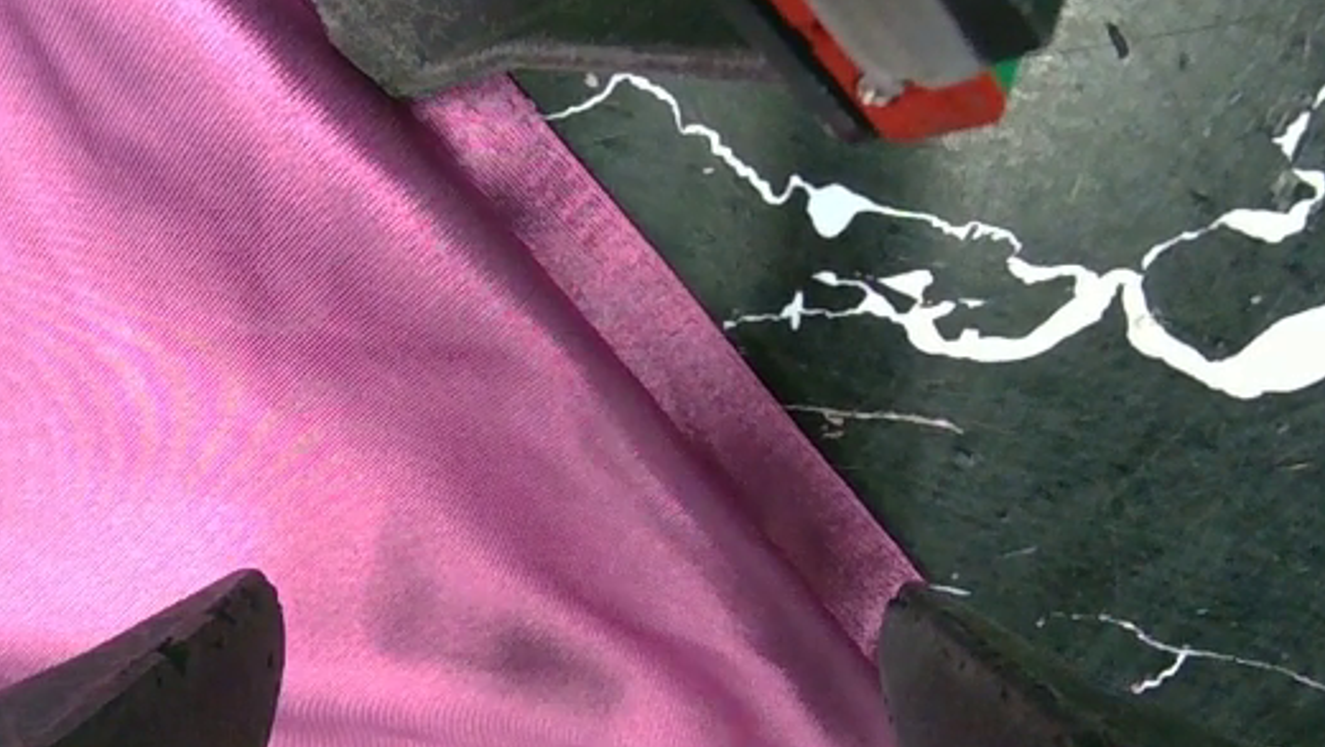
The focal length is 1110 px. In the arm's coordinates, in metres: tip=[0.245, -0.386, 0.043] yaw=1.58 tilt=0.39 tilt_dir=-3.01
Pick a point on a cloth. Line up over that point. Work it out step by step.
Cloth: at (54, 314)
Going straight down, the gripper lands at: (586, 502)
Error right in the picture ≈ -0.077 m
Error up in the picture ≈ 0.030 m
Picture right, in the arm's axes = (cos(yaw), sin(yaw)) = (cos(1.58), sin(1.58)) = (-0.009, 1.000)
Picture up, in the arm's axes = (-sin(yaw), cos(yaw)) = (-1.000, -0.009)
Move = error right * picture right + error up * picture up = -0.077 * (-0.009, 1.000) + 0.030 * (-1.000, -0.009) = (-0.029, -0.077) m
Target = tip + move = (0.245, -0.386) + (-0.029, -0.077) = (0.216, -0.463) m
Length of the move = sqrt((-0.029)^2 + (-0.077)^2) = 0.082 m
Already lined up (within 0.02 m)? 0.082 >= 0.02, so no
